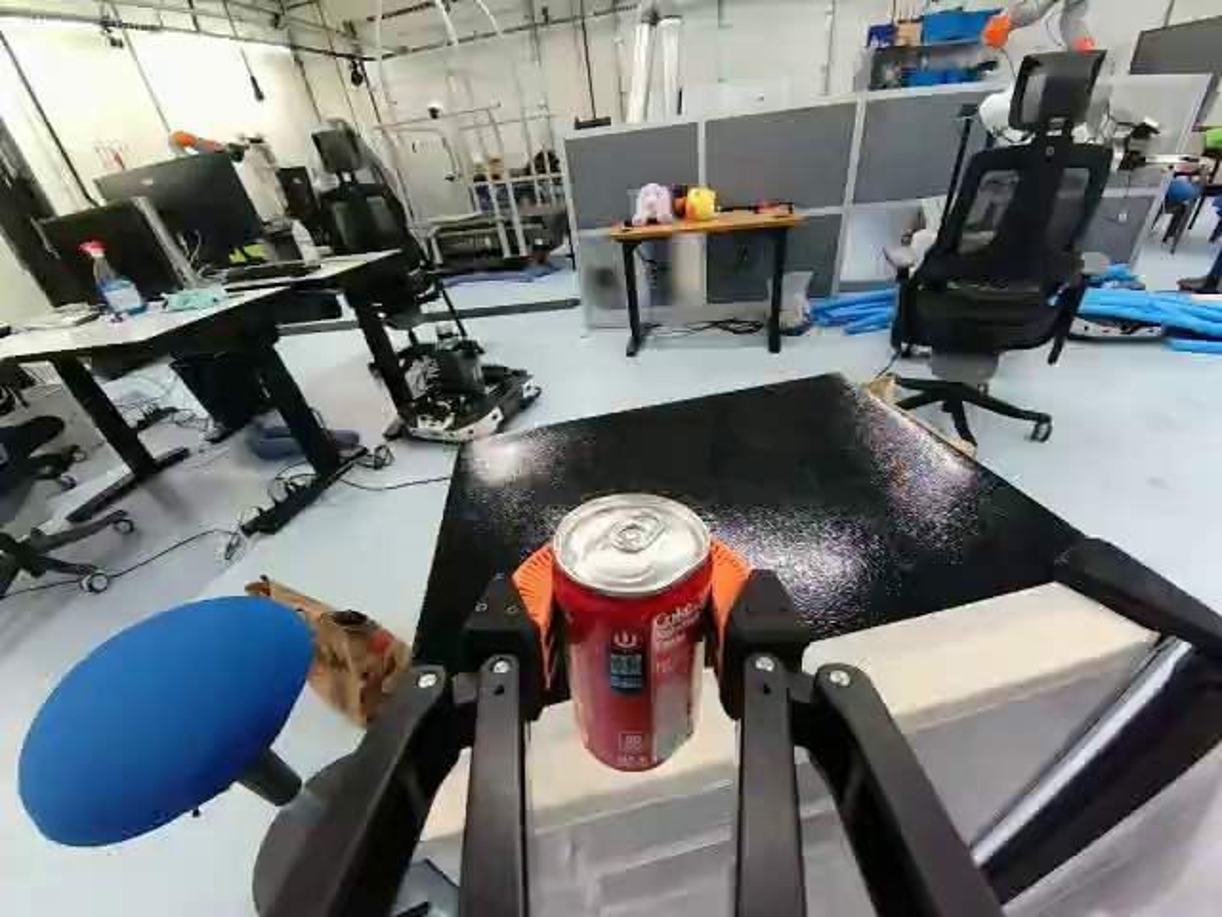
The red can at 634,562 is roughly 4.7 centimetres across.
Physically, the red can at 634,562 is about 11.7 centimetres in length.
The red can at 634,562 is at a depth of 15.3 centimetres.
